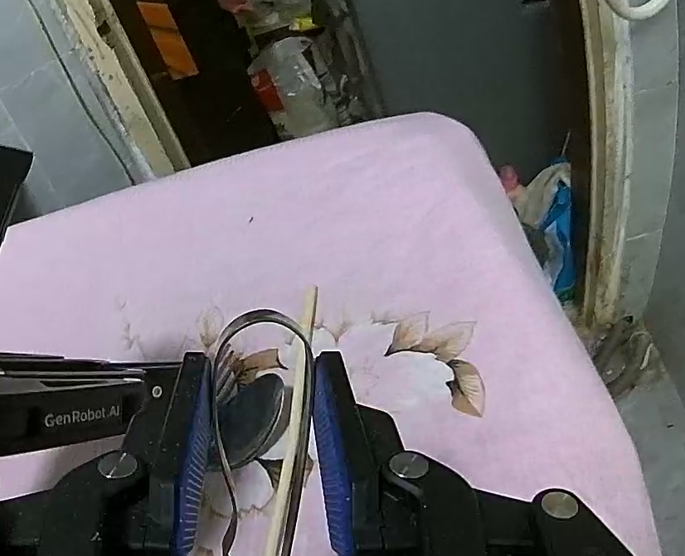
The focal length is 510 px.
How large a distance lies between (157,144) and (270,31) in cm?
123.4

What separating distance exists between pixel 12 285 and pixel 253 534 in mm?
313

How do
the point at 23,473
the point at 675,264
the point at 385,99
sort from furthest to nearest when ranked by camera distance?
the point at 385,99
the point at 675,264
the point at 23,473

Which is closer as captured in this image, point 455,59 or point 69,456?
point 69,456

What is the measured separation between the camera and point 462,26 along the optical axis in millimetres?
949

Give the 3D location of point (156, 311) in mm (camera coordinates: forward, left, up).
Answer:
(331, 126, -24)

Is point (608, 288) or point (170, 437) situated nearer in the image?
point (170, 437)

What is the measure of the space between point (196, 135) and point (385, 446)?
2.718ft

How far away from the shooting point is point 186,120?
795 millimetres

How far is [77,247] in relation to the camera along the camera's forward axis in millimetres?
385

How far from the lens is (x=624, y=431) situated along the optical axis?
19.7 cm

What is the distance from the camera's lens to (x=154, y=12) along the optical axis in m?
1.22

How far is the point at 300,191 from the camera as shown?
0.37m

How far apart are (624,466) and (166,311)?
28.6cm

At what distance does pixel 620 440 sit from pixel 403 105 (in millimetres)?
974

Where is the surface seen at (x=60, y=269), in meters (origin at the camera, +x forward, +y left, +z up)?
(0.373, 0.229, 0.004)

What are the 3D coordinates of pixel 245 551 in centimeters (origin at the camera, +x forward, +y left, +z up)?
(19.5, 3.7, -11.9)

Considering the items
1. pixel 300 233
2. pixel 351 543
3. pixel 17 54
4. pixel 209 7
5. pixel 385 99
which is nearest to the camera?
pixel 351 543

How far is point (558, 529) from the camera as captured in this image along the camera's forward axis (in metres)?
0.07

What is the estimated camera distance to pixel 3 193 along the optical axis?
0.432 feet

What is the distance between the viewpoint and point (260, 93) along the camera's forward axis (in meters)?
1.49

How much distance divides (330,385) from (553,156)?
1250mm

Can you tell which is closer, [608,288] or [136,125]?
[136,125]
